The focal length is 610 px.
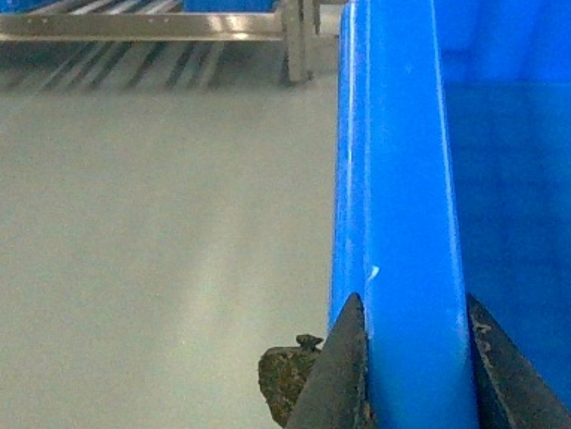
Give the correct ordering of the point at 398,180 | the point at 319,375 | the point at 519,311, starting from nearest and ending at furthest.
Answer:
the point at 319,375 < the point at 398,180 < the point at 519,311

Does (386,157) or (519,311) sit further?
(519,311)

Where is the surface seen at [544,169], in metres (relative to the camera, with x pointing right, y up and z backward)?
(0.128, 0.022, -0.286)

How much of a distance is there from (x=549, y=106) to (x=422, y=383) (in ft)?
0.859

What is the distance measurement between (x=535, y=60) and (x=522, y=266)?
0.109 meters

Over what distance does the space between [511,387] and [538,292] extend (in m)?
0.200

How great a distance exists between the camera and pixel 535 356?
0.794 ft

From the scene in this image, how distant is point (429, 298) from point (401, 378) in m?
0.013

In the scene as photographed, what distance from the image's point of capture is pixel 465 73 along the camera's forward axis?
0.304 m

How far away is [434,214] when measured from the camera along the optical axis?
0.328ft

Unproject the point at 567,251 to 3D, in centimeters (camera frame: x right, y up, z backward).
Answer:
(12.8, -1.7, -26.4)

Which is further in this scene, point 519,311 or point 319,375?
point 519,311

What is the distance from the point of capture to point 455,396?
0.083 m

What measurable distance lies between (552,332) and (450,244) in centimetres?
17.8

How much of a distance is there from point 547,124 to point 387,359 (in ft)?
0.827

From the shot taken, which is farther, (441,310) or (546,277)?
(546,277)

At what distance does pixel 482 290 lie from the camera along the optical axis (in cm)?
25.8

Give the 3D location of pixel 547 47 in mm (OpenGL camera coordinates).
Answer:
(130, 83, -284)

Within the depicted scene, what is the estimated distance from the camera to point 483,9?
0.874 ft

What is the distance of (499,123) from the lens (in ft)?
0.985

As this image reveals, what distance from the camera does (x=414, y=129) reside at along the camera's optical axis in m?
0.110

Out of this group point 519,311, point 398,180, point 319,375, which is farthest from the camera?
point 519,311

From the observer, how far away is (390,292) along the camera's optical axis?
0.093 meters
